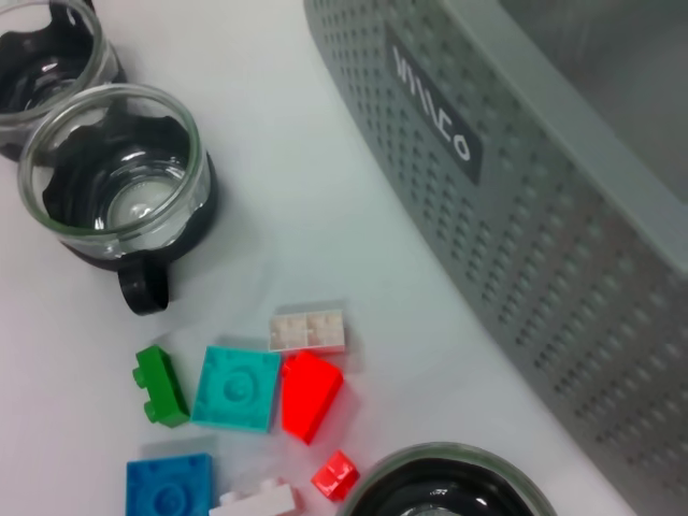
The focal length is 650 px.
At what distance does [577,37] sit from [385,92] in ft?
0.524

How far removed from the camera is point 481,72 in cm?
15.8

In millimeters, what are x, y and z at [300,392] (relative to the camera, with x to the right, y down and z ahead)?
(-19, 51, 254)

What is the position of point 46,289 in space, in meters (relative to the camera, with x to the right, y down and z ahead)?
(-0.139, 0.013, 0.302)

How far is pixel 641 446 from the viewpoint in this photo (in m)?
0.182

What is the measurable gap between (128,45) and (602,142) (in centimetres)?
30.2

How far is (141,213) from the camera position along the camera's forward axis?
31.1 cm

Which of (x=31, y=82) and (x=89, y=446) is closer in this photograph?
(x=89, y=446)

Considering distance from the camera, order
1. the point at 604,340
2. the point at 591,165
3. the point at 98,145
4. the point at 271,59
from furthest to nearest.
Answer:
the point at 271,59, the point at 98,145, the point at 604,340, the point at 591,165

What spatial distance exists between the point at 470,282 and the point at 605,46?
173 mm

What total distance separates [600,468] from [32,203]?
241 mm

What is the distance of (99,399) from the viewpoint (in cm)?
27.5

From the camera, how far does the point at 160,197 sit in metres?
0.314

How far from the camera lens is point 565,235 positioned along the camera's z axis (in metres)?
0.157

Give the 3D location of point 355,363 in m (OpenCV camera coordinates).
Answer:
(0.002, 0.043, 0.271)

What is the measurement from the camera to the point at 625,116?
317 millimetres

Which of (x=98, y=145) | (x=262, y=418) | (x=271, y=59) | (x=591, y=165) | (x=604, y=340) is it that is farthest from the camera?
(x=271, y=59)

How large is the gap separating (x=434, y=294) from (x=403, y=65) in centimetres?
10.9

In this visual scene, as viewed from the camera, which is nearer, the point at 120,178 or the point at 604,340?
the point at 604,340

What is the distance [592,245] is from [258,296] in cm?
17.1

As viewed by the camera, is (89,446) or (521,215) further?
(89,446)

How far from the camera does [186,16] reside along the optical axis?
1.212 feet

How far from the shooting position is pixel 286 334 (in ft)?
0.873
